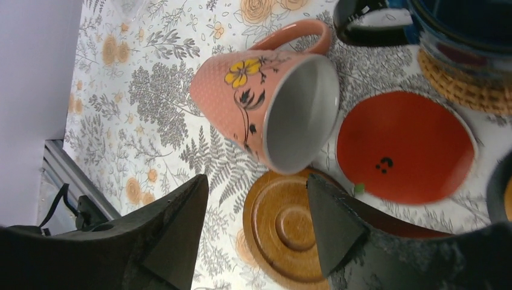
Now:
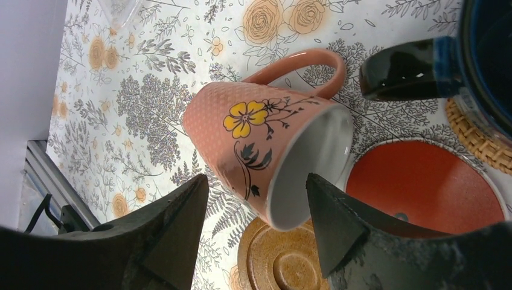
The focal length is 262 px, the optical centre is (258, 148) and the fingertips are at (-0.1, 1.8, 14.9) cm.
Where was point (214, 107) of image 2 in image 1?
[217, 74]
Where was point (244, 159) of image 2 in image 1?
[242, 103]
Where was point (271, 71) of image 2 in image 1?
[266, 43]
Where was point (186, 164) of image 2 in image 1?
[193, 140]
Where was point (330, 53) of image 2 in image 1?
[317, 22]
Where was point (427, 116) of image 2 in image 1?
[403, 69]
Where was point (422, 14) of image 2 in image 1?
out of view
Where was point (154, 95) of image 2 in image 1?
[163, 81]
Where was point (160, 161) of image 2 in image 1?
[169, 141]
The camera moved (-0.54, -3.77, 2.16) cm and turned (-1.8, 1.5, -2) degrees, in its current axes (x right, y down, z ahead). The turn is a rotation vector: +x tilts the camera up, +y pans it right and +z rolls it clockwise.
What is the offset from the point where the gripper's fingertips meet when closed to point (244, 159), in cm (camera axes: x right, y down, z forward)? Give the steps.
In image 1: (242, 103)
Lens distortion: small
With the camera's turn undone = (242, 103) rotated by (1.8, -1.5, 2) degrees = (237, 94)
Shift in y = 94 - 159 = -65 px
Pixels from centre = 94 - 148 = -54 px
Depth = (focal length * move down - pixels from centre * move ahead) / shift = (262 * (-3.77) - (-54) * 2.16) / (-65) = (-987.74 - (-116.64)) / (-65) = -871.1 / (-65) = 13.4 cm
Right of the camera = (x - centre x) * depth / focal length = (244 - 258) * 13.4 / 262 = -0.7 cm
Down from the camera = (y - centre y) * depth / focal length = (159 - 148) * 13.4 / 262 = 0.6 cm
Offset = (right, down, depth) - fingertips = (-0.7, 0.6, 13.4) - (-0.1, 1.8, 14.9) = (-0.6, -1.2, -1.5) cm
Between the fingers? no
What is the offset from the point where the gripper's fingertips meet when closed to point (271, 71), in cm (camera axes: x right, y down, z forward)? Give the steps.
In image 1: (266, 43)
Lens distortion: small
With the camera's turn undone = (266, 43) rotated by (1.8, -1.5, 2) degrees = (263, 34)
Shift in y = 34 - 71 = -37 px
Pixels from centre = 34 - 148 = -114 px
Depth = (focal length * move down - pixels from centre * move ahead) / shift = (262 * (-3.77) - (-114) * 2.16) / (-37) = (-987.74 - (-246.24)) / (-37) = -741.5 / (-37) = 20.0 cm
Right of the camera = (x - centre x) * depth / focal length = (271 - 258) * 20.0 / 262 = 1.0 cm
Down from the camera = (y - centre y) * depth / focal length = (71 - 148) * 20.0 / 262 = -5.9 cm
Offset = (right, down, depth) - fingertips = (1.0, -5.9, 20.0) - (-0.1, 1.8, 14.9) = (1.1, -7.7, 5.1) cm
Between the fingers? no
